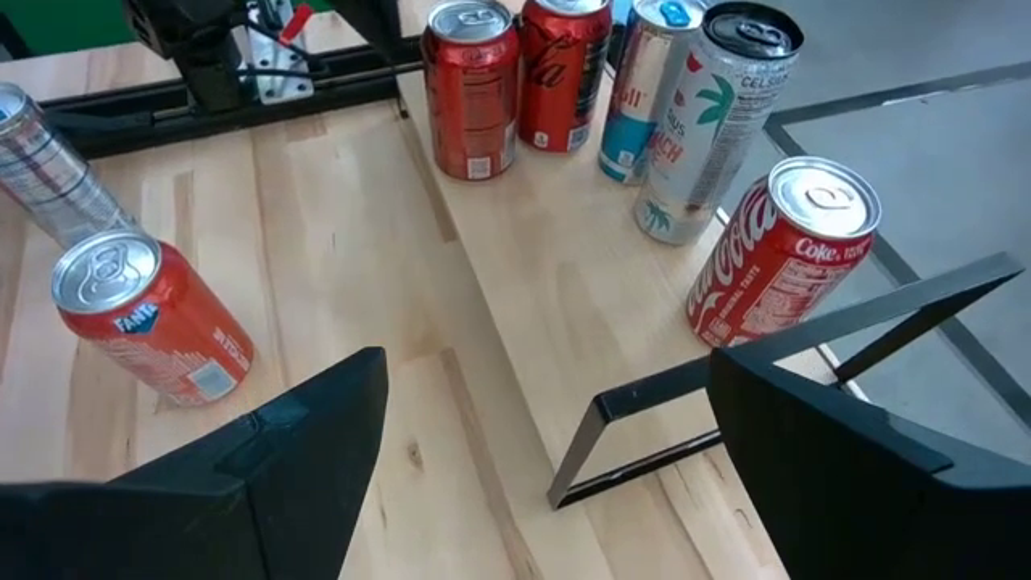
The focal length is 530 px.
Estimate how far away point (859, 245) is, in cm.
24.5
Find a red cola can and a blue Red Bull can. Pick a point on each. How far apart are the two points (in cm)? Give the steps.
Red cola can: pixel (471, 39), depth: about 32.4 cm
Blue Red Bull can: pixel (653, 26), depth: about 31.7 cm
Offset across the image: about 11.1 cm
Depth offset = 32.4 - 31.7 = 0.7 cm
Distance = sqrt(offset across the image^2 + depth offset^2) = sqrt(11.1^2 + 0.7^2) = 11.1 cm
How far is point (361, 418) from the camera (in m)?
0.089
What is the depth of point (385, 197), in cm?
46.9
